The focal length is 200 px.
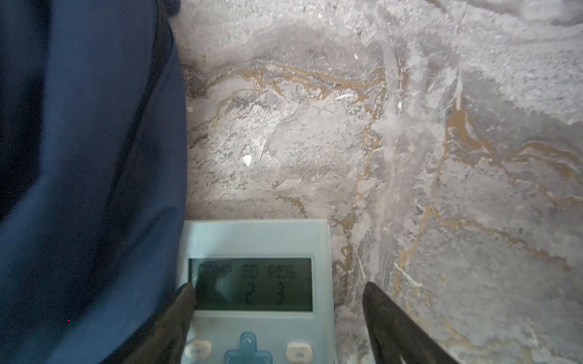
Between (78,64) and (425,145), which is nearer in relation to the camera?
(78,64)

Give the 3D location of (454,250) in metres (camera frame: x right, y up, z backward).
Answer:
(0.093, -0.036, -0.107)

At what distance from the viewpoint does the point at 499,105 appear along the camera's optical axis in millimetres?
113

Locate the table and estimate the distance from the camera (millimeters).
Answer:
(442, 158), 112 millimeters

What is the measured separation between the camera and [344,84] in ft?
0.393

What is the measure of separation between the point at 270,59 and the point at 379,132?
76 millimetres

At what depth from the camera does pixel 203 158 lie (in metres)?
0.120

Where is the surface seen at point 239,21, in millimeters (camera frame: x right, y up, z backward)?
(-23, 92, -128)

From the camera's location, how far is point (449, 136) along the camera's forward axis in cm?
11.3

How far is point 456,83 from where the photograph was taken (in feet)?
0.381

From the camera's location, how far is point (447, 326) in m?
0.103

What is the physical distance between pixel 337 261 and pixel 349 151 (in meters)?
0.057

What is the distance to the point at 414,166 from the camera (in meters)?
0.112

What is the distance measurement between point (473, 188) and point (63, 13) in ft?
0.608

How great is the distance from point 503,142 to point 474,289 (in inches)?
2.98

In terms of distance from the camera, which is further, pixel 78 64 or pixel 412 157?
pixel 412 157

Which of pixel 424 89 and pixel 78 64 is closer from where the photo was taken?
pixel 78 64

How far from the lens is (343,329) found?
0.105 meters
